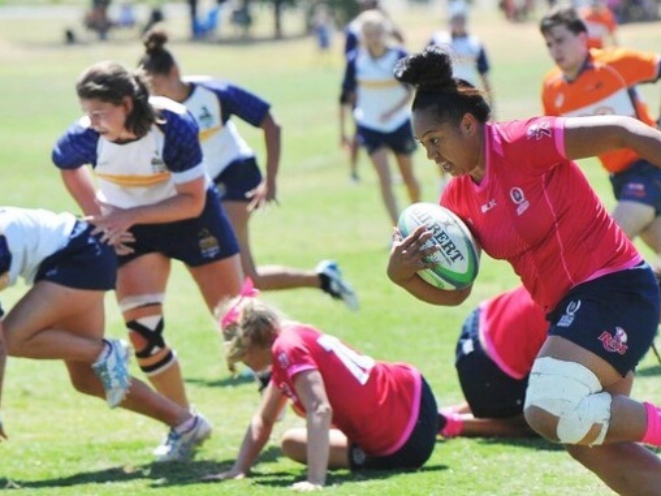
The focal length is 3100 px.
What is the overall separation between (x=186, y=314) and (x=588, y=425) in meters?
13.5

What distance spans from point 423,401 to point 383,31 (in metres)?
17.7

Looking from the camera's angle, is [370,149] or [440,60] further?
[370,149]

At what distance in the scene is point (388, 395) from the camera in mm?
14084

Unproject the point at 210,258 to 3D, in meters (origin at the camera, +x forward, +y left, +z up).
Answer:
(16.71, 0.65, -0.06)

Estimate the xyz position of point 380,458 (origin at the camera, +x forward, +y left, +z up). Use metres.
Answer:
(14.11, -0.23, -0.96)

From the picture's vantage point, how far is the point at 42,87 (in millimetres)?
77929

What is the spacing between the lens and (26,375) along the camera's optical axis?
2006cm

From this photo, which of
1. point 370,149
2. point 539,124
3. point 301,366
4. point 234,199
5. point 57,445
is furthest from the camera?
point 370,149

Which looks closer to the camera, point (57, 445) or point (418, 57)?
point (418, 57)

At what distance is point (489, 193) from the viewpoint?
11.1 m

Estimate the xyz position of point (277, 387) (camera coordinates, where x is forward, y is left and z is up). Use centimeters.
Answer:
(1390, 24, -62)

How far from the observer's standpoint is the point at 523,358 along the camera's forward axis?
49.3ft

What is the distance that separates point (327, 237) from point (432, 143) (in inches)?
800

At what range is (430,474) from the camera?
1379cm

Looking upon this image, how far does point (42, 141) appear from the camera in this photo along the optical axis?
52.8 m

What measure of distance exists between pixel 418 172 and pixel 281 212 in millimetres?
7415

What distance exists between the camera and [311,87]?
74.9 meters

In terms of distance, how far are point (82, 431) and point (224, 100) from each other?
2.68 meters

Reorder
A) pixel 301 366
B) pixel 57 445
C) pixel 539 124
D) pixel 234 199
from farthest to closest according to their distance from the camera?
pixel 234 199 → pixel 57 445 → pixel 301 366 → pixel 539 124

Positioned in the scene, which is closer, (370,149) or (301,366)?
(301,366)

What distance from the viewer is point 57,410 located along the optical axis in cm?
1803

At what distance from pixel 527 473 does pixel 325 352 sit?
1057 mm
